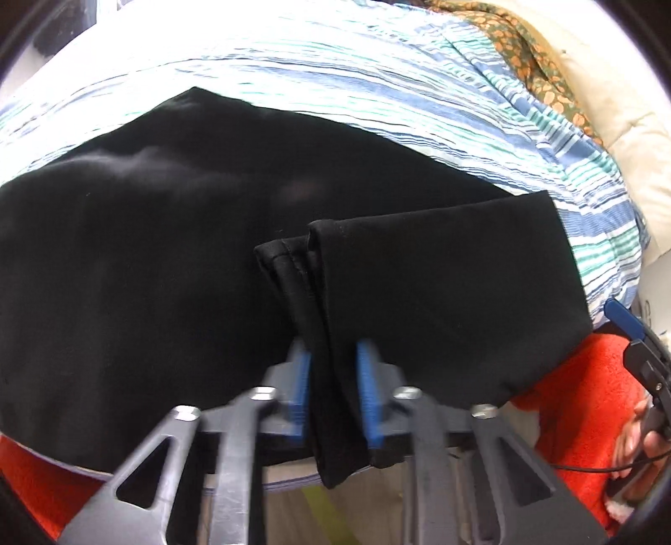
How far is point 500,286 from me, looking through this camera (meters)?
roughly 0.14 m

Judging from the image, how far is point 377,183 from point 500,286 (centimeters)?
roughly 11 cm

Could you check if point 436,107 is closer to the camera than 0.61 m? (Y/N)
Y

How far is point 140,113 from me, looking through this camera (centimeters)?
roughly 16 cm

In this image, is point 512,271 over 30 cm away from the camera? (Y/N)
N

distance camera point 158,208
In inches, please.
roughly 5 in

